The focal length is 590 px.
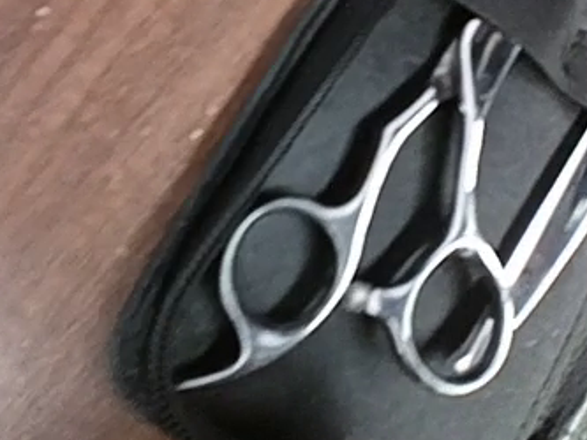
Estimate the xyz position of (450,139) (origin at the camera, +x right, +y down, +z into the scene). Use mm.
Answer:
(30, -15, 111)

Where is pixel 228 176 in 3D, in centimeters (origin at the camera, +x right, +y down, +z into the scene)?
(-1.2, -0.8, 10.8)

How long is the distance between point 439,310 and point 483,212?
0.071 feet

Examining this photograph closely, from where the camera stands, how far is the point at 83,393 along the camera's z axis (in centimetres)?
11.0

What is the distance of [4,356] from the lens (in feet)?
0.35

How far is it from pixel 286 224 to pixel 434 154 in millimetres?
31

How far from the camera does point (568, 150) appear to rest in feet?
0.38

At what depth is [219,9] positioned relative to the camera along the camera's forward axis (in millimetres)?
110

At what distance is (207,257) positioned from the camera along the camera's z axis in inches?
4.09

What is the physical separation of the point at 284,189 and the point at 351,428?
0.05 m

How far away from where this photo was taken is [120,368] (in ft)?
0.36

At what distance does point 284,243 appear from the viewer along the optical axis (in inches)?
4.25

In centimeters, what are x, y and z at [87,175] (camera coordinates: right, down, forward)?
(-3.9, -0.8, 10.8)

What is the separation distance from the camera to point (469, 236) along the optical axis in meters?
0.11

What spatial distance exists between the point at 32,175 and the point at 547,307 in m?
0.11

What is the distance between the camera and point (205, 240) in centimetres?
10.4

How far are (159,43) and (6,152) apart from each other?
0.119 ft
